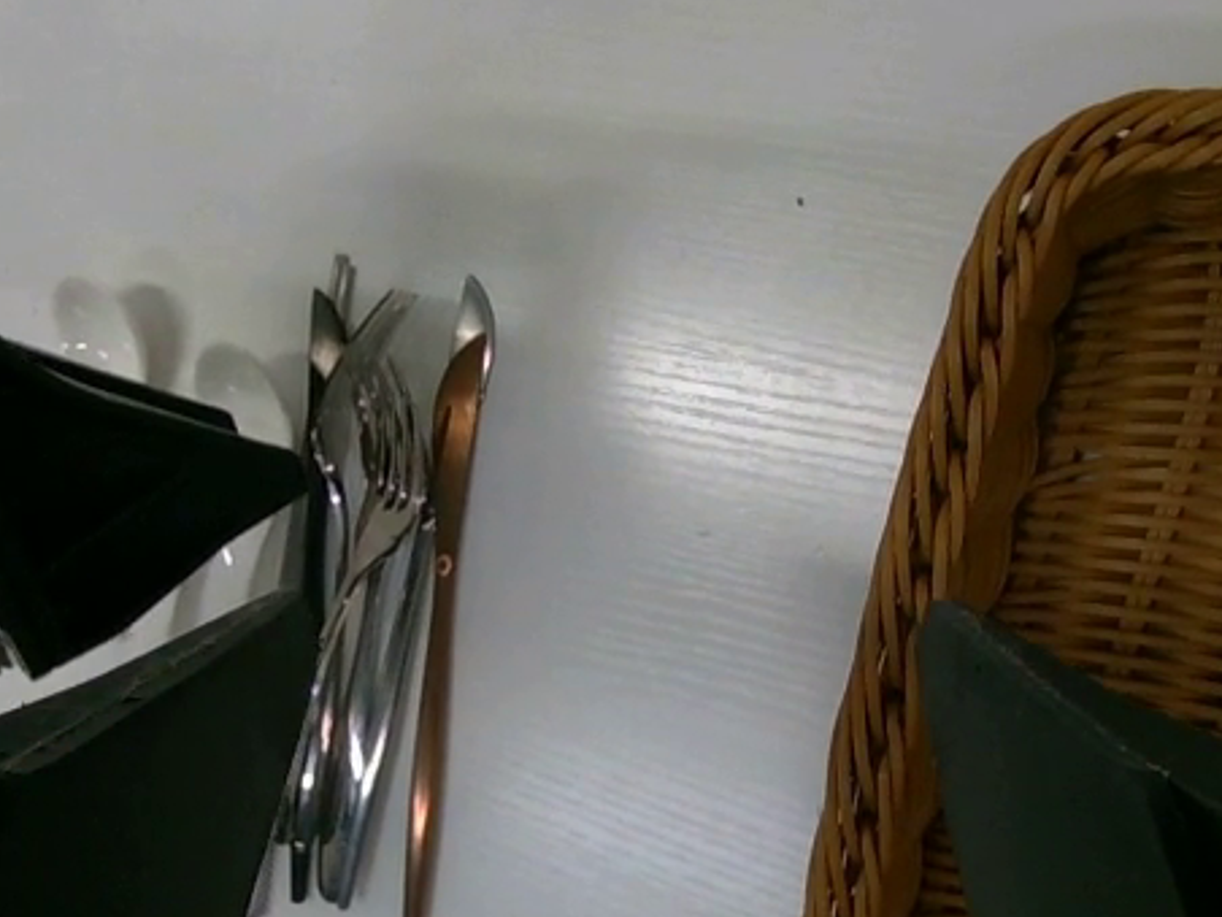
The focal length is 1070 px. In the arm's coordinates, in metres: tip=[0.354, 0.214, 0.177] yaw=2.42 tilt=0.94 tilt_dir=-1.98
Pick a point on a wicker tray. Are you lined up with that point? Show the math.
Wicker tray: at (1201, 453)
Spot straight below the gripper: (858, 554)
Gap right in the picture ≈ 0.086 m
Gap up in the picture ≈ 0.026 m
Picture right, in the arm's axes = (cos(yaw), sin(yaw)) = (cos(2.42), sin(2.42)) = (-0.751, 0.661)
Picture up, in the arm's axes = (-sin(yaw), cos(yaw)) = (-0.661, -0.751)
Move = gap right × picture right + gap up × picture up = 0.086 × (-0.751, 0.661) + 0.026 × (-0.661, -0.751) = (-0.082, 0.037) m
Target = tip + move = (0.354, 0.214) + (-0.082, 0.037) = (0.272, 0.251) m
Length of the move = √((-0.082)² + 0.037²) = 0.090 m
Lined up (within 0.02 m)? 0.090 ≥ 0.02, so no
